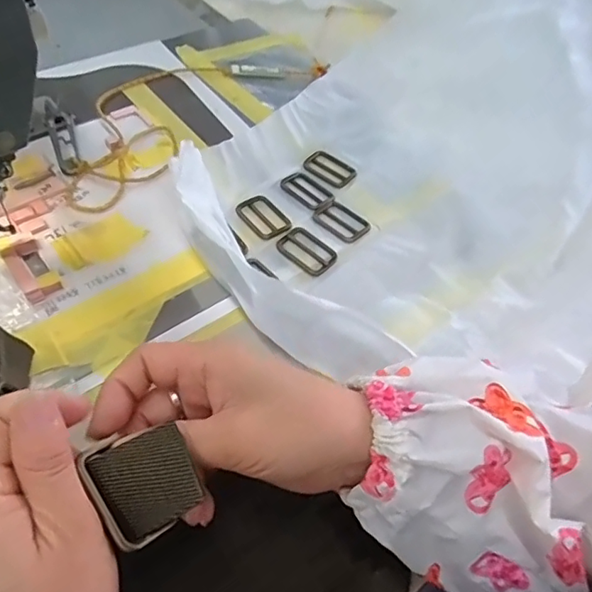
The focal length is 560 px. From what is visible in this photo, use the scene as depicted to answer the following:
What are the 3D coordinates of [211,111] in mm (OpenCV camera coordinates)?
(-81, -176, 529)

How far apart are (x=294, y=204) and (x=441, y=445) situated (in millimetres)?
271

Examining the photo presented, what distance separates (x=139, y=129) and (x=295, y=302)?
262 millimetres

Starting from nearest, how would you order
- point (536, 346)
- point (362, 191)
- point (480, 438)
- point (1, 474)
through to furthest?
point (1, 474), point (480, 438), point (536, 346), point (362, 191)

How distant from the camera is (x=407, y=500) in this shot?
0.232m

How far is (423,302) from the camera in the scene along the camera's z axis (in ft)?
1.328

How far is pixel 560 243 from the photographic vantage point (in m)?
0.420

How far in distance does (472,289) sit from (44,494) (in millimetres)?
315

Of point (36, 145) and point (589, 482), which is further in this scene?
point (36, 145)

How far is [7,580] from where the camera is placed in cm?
18.2

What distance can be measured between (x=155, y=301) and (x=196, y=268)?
40 mm

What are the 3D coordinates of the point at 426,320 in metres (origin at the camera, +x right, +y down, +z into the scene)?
(0.093, 0.017, 0.395)

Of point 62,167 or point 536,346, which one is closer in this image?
point 536,346

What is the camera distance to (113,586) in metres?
0.203

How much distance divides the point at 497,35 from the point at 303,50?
20.4cm

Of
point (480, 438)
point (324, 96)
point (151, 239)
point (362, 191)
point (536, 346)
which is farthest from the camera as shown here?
point (324, 96)

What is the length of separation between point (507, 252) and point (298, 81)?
285 millimetres

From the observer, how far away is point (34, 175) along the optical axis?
0.452m

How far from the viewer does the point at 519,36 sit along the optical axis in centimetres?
49.1

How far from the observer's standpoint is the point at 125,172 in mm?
461

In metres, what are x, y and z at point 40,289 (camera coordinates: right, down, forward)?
(-0.174, -0.004, 0.377)

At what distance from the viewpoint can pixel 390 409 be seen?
0.767ft
